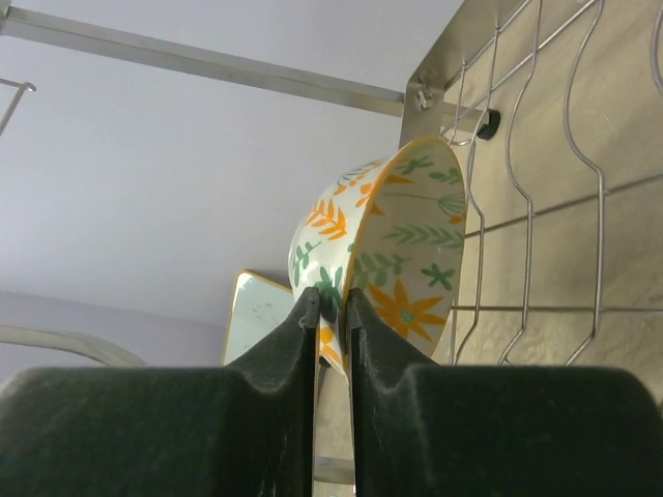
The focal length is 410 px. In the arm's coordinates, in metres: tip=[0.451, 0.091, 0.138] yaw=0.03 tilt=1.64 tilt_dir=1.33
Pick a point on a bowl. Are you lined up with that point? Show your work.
Bowl: at (399, 243)
Spot straight below the gripper: (632, 352)
Gap right in the picture ~ -0.006 m
Gap up in the picture ~ 0.056 m
Picture right, in the arm's axes = (cos(yaw), sin(yaw)) = (cos(0.03), sin(0.03)) = (1.000, 0.030)
Picture up, in the arm's axes = (-sin(yaw), cos(yaw)) = (-0.030, 1.000)
Move = gap right * picture right + gap up * picture up = -0.006 * (1.000, 0.030) + 0.056 * (-0.030, 1.000) = (-0.008, 0.056) m
Goal = tip + move = (0.451, 0.091) + (-0.008, 0.056) = (0.443, 0.147) m
Distance to move = sqrt((-0.008)**2 + 0.056**2) = 0.057 m
Lined up (within 0.02 m)? 0.057 >= 0.02, so no
